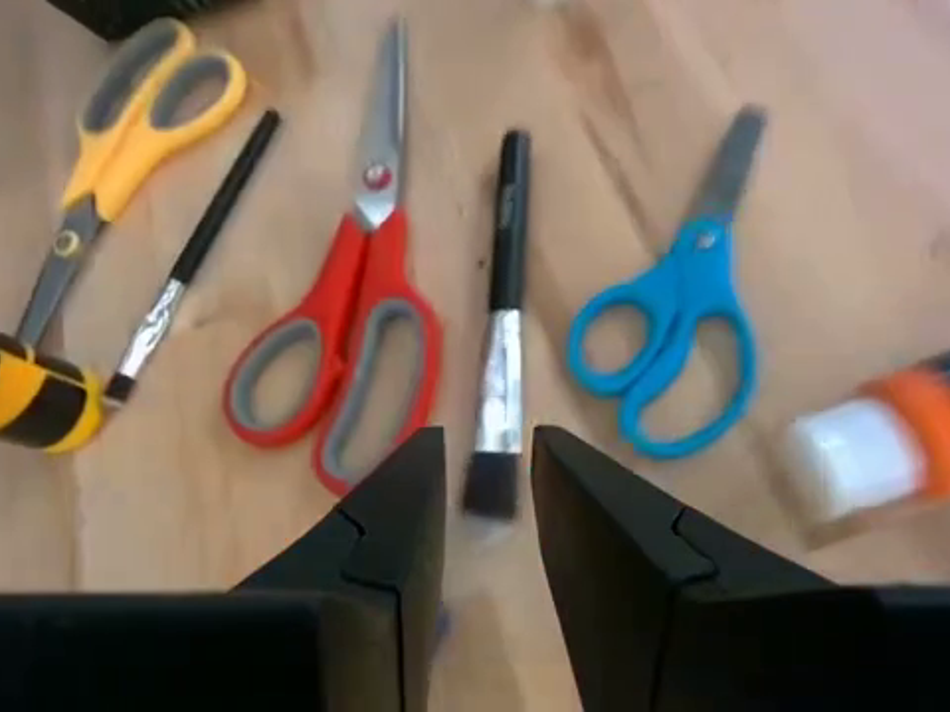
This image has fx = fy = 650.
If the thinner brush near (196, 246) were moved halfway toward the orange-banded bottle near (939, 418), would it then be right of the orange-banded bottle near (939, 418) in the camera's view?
No
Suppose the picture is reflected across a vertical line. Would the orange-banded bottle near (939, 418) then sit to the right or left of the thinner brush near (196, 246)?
Left
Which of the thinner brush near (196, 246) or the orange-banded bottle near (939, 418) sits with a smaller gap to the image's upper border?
The thinner brush
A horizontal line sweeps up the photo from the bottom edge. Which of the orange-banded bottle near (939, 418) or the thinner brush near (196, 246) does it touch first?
The orange-banded bottle
